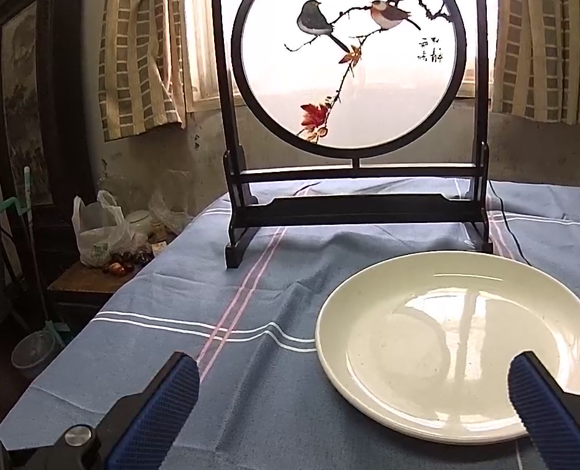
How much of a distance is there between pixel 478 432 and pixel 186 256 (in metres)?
0.438

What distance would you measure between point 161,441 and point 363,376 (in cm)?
23.5

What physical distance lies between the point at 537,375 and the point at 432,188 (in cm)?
61.0

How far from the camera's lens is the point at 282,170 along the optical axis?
52.2cm

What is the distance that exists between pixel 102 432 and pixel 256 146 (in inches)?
44.94

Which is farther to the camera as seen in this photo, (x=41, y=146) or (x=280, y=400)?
(x=41, y=146)

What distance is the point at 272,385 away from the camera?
302mm

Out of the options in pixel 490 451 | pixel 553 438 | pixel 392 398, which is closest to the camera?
pixel 553 438

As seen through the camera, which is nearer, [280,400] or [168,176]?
[280,400]

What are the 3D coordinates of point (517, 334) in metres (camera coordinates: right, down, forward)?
(0.210, 0.093, 0.300)

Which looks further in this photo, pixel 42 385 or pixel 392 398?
pixel 42 385

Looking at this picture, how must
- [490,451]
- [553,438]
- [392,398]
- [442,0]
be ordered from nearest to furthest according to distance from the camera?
[553,438] < [490,451] < [392,398] < [442,0]

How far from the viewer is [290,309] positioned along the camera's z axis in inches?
15.40

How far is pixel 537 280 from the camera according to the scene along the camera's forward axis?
13.02 inches

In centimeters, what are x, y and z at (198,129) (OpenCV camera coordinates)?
(-33.8, -37.7, 130.8)

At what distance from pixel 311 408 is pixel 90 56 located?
161.0cm

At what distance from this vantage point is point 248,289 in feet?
1.461

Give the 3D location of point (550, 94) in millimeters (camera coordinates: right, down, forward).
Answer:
(661, -383, 770)

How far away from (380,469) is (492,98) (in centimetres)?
96.9

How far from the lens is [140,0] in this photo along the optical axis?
1007 mm

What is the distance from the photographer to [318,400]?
281 millimetres

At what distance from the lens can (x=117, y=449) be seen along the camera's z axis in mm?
67

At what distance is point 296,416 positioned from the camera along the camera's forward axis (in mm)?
270
